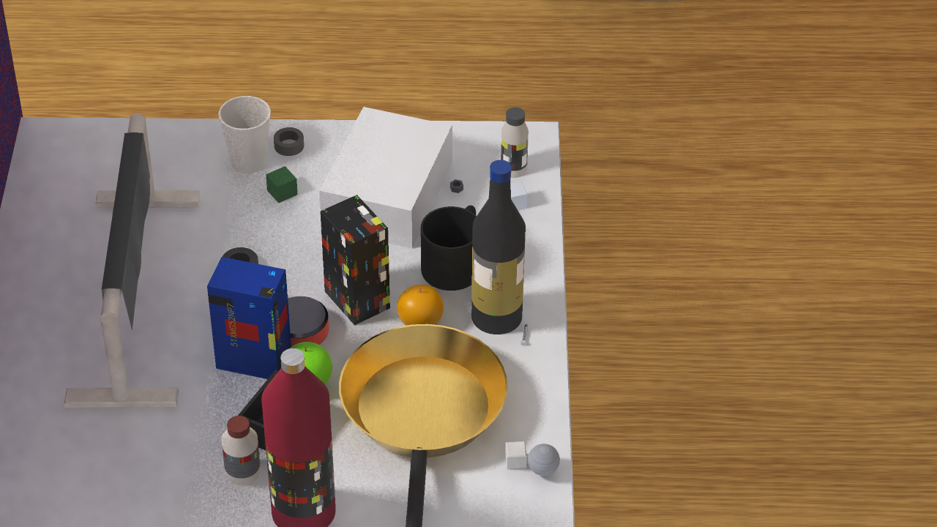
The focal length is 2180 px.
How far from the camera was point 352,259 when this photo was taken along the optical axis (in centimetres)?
313.6

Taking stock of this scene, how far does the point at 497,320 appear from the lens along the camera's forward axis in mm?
3202

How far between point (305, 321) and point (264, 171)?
37.5 centimetres

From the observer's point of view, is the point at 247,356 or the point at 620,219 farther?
the point at 620,219

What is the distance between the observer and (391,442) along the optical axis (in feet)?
10.066

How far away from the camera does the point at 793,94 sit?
5.067 meters

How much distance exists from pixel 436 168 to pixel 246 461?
63.9 centimetres

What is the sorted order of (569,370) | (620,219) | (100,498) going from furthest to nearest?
(620,219)
(569,370)
(100,498)

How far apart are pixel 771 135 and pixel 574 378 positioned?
885 mm

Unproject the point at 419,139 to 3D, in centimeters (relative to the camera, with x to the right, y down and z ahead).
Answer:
(-7.7, -19.4, 340.8)

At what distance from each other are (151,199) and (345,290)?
15.58 inches

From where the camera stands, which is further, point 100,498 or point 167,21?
point 167,21

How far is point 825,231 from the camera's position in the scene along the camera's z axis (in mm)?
4741

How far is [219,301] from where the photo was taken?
3065 millimetres

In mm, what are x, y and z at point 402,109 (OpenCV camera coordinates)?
(-153, -355, 5018)

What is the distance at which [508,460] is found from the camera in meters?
3.026

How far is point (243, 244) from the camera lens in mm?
3353
